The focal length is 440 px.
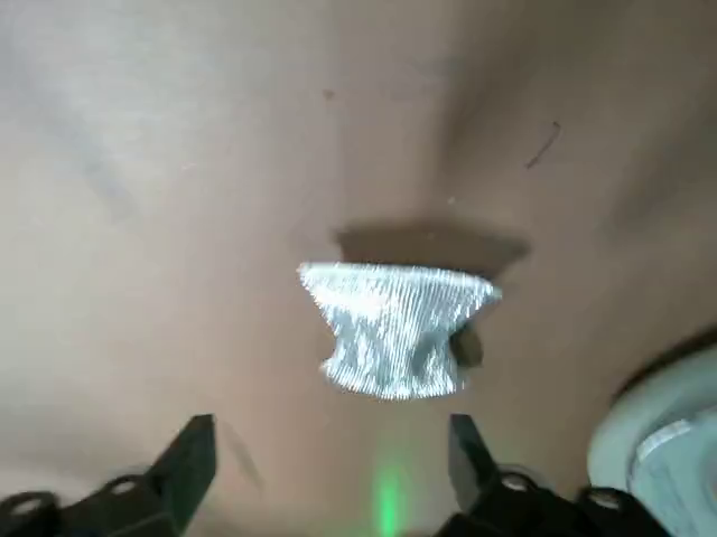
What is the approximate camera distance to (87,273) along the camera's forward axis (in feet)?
0.814

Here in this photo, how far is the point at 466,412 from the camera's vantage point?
12.55 inches

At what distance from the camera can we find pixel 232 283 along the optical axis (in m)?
0.243

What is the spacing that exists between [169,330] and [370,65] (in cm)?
21.1

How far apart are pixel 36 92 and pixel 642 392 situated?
324 millimetres

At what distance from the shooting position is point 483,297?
0.648 feet

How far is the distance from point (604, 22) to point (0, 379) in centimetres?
45.9

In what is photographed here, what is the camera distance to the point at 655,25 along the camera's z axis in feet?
0.451

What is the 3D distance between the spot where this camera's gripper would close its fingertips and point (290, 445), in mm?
260

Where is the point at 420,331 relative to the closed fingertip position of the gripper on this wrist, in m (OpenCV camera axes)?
(0.039, -0.024, 0.062)

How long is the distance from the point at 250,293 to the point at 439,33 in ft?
0.539

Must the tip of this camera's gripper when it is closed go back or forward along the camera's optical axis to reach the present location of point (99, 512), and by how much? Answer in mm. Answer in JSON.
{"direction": "back", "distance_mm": 65}

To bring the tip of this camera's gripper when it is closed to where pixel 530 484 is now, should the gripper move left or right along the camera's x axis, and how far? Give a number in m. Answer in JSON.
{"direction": "right", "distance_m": 0.047}

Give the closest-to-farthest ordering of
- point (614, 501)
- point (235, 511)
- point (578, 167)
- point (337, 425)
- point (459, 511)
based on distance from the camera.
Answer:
point (614, 501) < point (578, 167) < point (337, 425) < point (459, 511) < point (235, 511)

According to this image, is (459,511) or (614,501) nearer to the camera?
(614,501)

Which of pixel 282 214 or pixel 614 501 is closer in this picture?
pixel 614 501

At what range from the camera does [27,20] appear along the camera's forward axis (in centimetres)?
15.5

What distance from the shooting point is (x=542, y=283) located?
0.220 metres

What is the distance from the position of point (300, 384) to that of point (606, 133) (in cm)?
24.2

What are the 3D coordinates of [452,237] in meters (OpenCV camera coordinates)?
(0.043, -0.015, 0.204)

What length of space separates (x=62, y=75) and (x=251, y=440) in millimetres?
319

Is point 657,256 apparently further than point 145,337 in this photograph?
No

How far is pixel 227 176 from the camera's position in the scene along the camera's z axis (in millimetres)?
193

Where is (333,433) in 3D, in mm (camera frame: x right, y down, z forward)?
(-22, 137, 362)

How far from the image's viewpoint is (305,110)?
0.551 ft

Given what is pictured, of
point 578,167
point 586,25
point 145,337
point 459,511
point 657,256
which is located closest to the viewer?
point 586,25

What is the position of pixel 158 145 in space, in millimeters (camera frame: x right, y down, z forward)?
(-87, -54, 185)
